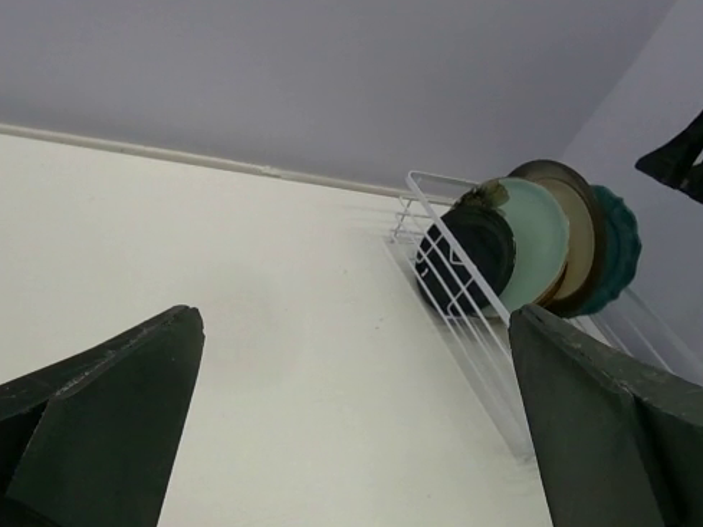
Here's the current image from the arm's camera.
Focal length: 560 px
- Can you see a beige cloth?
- nope
- From this vantage point, how far off is the plates at pixel (535,237)?
- roughly 695 mm
- am i right that the spot at pixel (466,320) is further from camera than the spot at pixel (697,230)
- nope
- camera distance: the spot at pixel (315,520) less than the rack at pixel (467,296)?
- yep
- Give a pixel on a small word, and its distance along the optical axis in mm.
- This image doesn't seem to have a small word in it.
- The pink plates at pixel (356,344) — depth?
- The camera can't see the pink plates from here.
